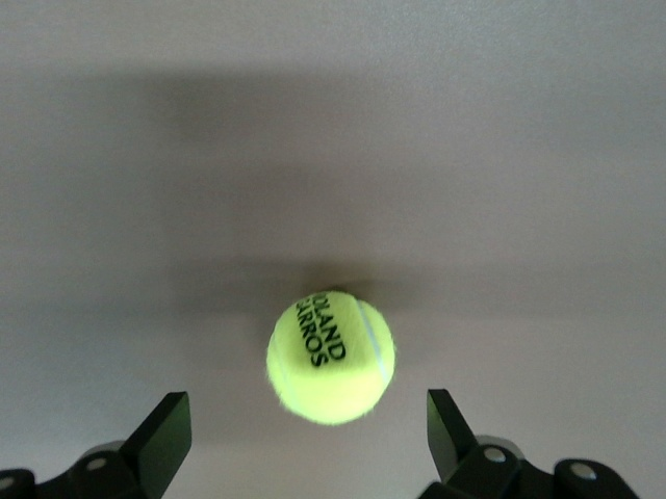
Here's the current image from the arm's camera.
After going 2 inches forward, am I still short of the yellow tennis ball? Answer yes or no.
No.

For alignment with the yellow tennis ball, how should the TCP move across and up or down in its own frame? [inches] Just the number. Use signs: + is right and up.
+0.4, +0.4

